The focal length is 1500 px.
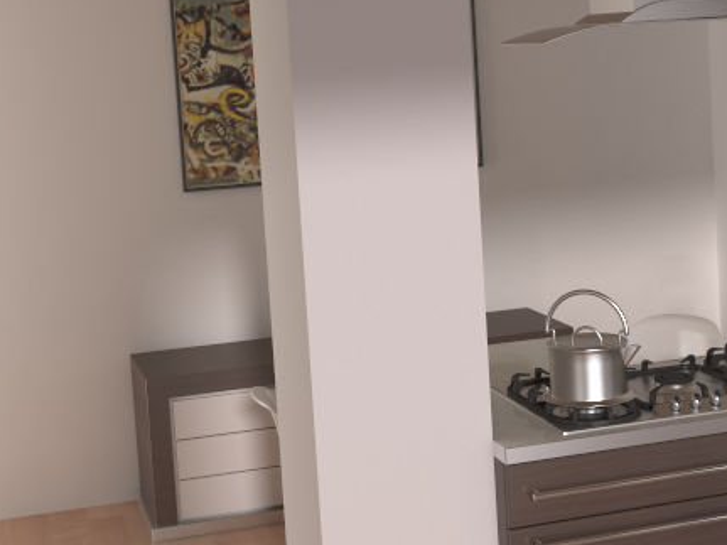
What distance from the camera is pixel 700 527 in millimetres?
3417

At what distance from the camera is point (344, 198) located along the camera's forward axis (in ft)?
10.4

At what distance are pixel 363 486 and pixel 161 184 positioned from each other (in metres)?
2.97

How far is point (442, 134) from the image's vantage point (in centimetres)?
321

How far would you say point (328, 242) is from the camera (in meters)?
3.18

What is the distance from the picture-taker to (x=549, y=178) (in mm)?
6445

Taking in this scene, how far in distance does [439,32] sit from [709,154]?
12.2 ft

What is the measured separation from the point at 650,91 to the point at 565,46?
1.48 feet

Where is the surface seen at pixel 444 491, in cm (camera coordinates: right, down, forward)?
(18, 48, 332)

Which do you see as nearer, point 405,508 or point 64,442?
point 405,508

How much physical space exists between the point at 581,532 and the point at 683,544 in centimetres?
26

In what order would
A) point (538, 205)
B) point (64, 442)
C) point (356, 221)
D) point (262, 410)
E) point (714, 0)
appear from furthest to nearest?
point (538, 205), point (64, 442), point (262, 410), point (714, 0), point (356, 221)

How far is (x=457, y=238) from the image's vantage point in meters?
3.25

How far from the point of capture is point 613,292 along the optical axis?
660cm

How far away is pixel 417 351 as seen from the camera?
128 inches

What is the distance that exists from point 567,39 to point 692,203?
3.12 ft

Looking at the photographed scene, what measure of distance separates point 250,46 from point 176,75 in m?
0.32

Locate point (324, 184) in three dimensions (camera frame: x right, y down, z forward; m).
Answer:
(-0.08, -0.19, 3.16)

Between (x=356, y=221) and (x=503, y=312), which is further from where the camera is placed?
(x=503, y=312)

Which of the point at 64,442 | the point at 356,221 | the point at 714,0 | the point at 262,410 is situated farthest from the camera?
the point at 64,442

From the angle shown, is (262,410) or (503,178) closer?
(262,410)

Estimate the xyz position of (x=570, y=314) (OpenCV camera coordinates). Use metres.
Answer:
(0.91, 0.18, 6.56)

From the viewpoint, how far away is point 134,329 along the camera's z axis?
606 cm
